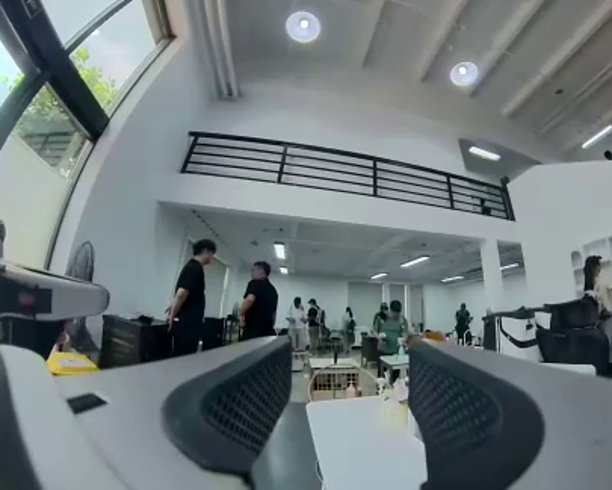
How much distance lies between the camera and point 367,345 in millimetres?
5788

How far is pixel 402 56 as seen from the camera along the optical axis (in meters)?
3.824

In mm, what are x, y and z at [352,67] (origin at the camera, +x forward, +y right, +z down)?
(4224, 923, -4029)

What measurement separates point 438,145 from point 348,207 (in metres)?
2.780

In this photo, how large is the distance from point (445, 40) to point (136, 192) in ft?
20.876

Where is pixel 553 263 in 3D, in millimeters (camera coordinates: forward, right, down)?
(2496, 4120, 431)

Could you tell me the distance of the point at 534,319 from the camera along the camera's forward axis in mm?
2195

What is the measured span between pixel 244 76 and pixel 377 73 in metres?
3.010

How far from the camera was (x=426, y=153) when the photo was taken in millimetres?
4025

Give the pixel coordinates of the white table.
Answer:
(361, 466)

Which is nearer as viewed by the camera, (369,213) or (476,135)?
(369,213)

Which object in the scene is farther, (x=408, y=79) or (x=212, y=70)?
(x=408, y=79)

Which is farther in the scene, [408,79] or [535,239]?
[408,79]

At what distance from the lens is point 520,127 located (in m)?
4.318

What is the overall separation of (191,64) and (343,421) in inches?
184.53

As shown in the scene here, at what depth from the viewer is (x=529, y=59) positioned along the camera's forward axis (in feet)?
8.926

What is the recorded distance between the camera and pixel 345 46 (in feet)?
12.315

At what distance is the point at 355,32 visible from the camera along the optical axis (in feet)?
11.232
